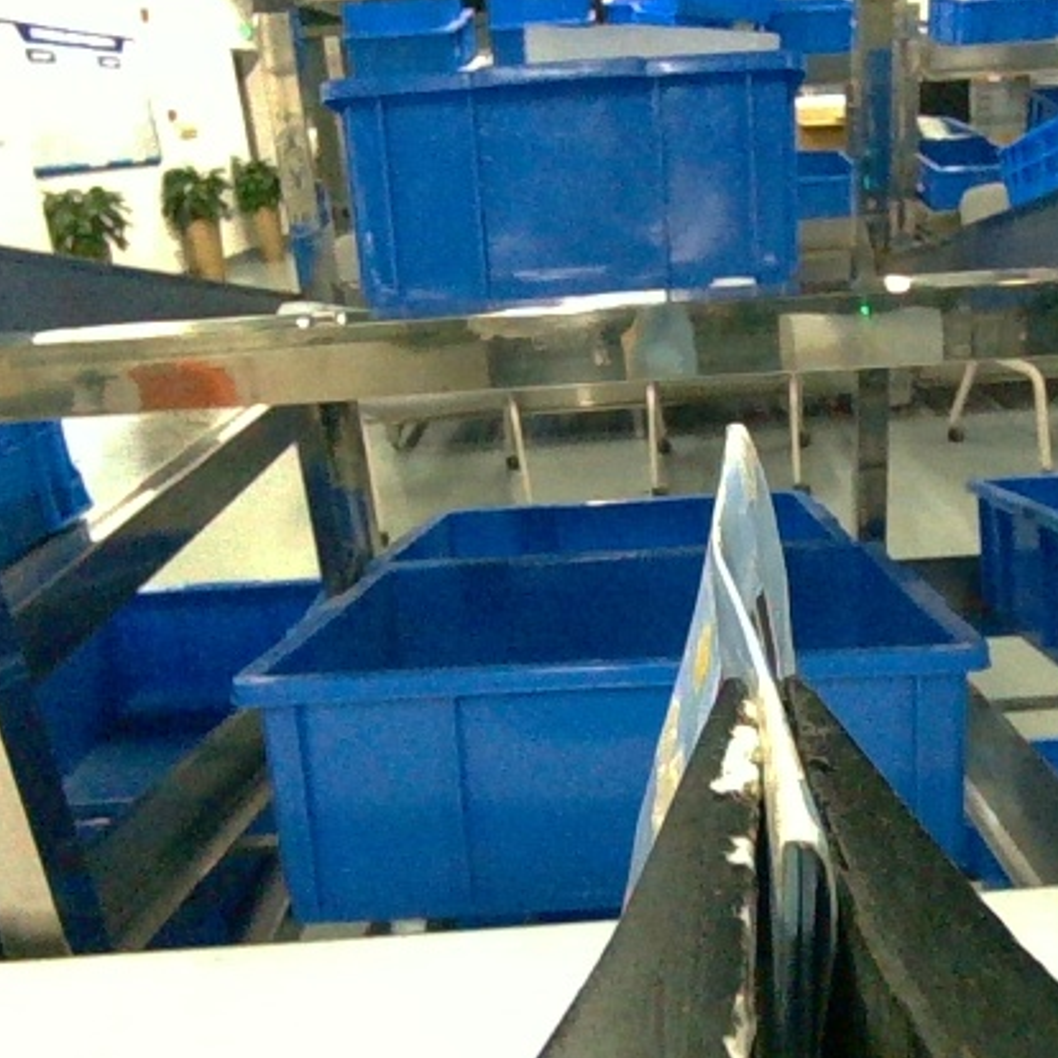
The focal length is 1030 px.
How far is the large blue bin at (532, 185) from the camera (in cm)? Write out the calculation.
True size ~ 32.2 cm
Endpoints: (354, 200), (790, 164)
Size in pixels = sqrt((790 - 354)**2 + (200 - 164)**2) = 437 px
Distance from the camera = focal length * true size / size in pixels = 1030 * 32.2 / 437 = 75.9 cm
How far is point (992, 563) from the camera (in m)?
1.270
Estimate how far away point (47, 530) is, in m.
0.821
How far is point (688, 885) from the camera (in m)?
0.071
